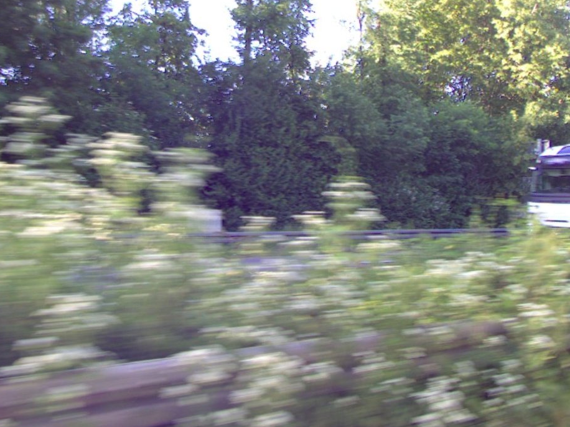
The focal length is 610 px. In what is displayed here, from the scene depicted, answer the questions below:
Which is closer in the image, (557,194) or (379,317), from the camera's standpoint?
(379,317)

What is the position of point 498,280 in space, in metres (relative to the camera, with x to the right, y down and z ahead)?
(1.53, 0.46, 4.71)

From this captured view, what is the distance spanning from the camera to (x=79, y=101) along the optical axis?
19.9 m

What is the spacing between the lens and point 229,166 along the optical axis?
22683 mm

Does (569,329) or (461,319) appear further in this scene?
(569,329)

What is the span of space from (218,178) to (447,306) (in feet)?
64.3

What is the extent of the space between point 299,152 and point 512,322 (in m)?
21.5

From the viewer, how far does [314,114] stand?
90.9ft

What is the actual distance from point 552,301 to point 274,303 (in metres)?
1.84

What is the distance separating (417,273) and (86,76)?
55.2 feet

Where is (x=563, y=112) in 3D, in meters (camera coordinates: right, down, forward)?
(15.09, -5.36, 35.72)

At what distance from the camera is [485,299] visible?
4.07 metres

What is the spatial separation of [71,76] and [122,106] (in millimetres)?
2472

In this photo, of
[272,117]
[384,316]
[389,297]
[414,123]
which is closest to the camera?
[384,316]

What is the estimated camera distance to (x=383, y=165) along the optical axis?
28.3 metres

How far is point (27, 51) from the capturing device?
17.9 metres

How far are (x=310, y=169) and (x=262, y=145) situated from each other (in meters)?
2.30

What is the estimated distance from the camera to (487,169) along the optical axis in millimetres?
31254

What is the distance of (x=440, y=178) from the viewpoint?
29.5 m

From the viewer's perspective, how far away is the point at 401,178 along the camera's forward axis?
28.2m

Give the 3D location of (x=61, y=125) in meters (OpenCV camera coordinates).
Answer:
(-6.79, -2.58, 17.91)

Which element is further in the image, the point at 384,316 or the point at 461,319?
the point at 461,319

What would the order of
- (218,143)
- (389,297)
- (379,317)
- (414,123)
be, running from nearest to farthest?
(379,317) → (389,297) → (218,143) → (414,123)
